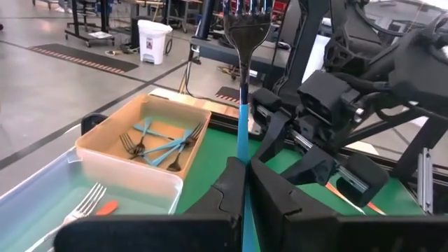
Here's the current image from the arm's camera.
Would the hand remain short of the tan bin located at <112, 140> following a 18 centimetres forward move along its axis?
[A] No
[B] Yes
[B]
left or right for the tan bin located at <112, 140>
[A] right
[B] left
[B]
